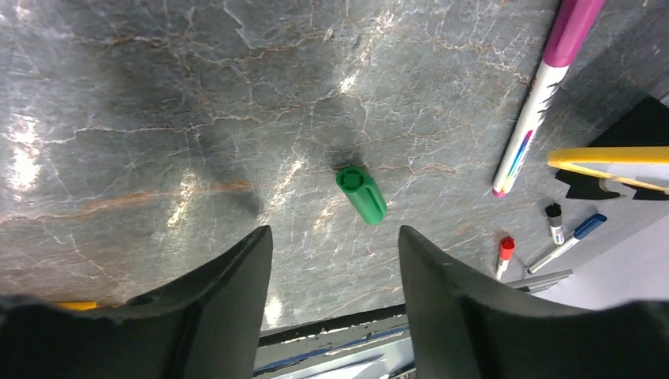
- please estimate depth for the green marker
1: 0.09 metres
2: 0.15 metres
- 2
